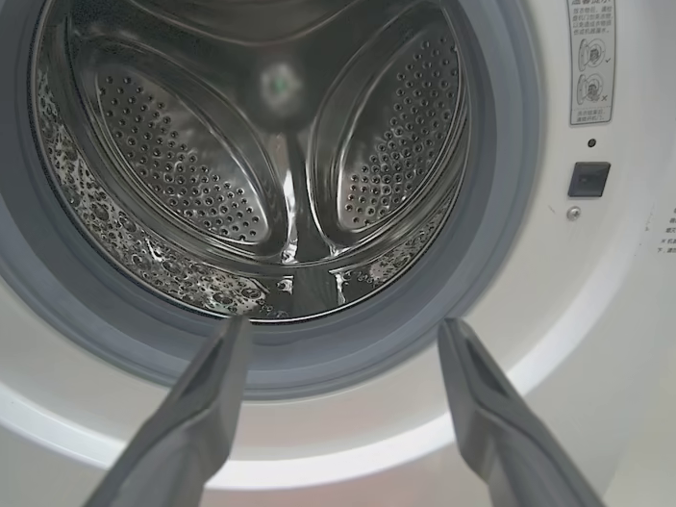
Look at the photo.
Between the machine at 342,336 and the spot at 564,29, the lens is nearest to the spot at 564,29.
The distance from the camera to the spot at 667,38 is 22.6 cm.
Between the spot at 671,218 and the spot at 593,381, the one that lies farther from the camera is the spot at 593,381.
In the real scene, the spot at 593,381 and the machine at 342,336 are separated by 18.0 cm, point to point.
